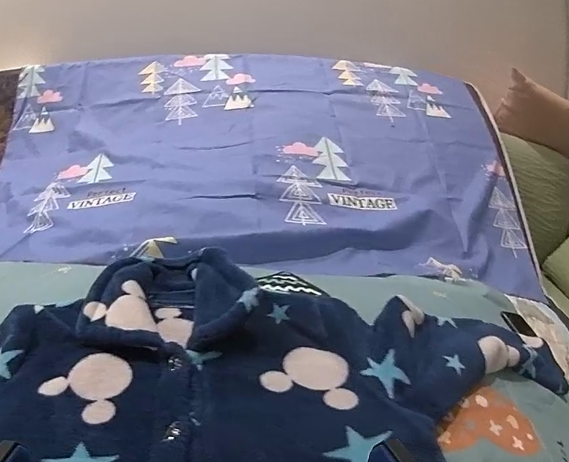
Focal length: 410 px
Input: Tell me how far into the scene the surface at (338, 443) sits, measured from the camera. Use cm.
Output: 28.1 centimeters
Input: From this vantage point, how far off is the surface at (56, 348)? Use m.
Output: 0.339 meters
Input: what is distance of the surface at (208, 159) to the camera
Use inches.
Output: 38.8 inches
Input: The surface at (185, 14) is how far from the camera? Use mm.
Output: 1204 millimeters
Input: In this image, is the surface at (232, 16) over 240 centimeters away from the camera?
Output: no
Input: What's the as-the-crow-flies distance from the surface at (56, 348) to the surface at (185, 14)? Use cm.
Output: 121.3 centimeters
